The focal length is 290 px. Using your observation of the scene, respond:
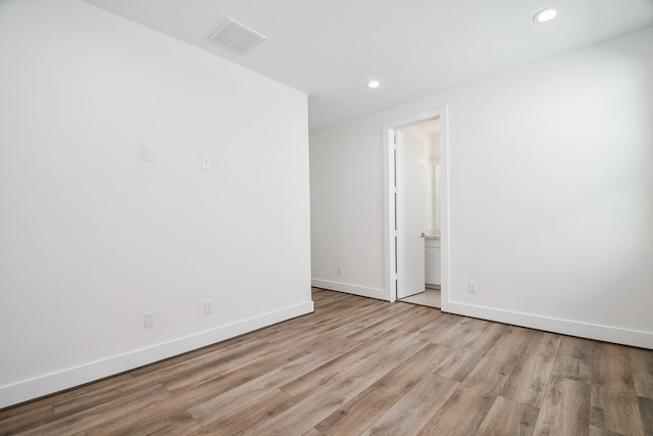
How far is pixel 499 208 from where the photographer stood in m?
3.21

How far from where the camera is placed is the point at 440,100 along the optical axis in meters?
3.62

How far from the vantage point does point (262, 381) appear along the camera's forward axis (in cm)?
206

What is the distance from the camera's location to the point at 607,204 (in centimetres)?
262

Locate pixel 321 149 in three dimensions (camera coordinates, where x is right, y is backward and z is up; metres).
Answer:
(-0.08, -5.04, 1.18)

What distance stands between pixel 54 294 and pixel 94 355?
0.52 metres

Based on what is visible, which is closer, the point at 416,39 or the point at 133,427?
the point at 133,427

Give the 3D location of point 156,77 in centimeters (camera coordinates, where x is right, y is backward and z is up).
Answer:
(-141, -243, 117)

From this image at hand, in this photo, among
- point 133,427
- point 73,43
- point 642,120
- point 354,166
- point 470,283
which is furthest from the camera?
point 354,166

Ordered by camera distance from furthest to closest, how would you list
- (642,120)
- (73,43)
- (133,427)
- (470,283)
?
(470,283) → (642,120) → (73,43) → (133,427)

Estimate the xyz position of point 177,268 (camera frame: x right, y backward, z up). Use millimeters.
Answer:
(-1281, -2506, -428)

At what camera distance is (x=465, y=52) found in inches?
109

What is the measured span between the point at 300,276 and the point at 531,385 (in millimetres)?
2350

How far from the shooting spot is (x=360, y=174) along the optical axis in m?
4.50

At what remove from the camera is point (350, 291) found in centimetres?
461

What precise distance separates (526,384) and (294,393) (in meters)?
1.57

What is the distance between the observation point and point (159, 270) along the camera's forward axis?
2404 mm

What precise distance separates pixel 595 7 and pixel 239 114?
9.98 feet

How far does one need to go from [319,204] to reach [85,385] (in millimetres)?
3692

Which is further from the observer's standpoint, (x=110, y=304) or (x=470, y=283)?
(x=470, y=283)

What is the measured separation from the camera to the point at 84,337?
6.71ft

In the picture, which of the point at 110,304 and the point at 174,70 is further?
the point at 174,70

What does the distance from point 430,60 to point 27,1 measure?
3.13 m
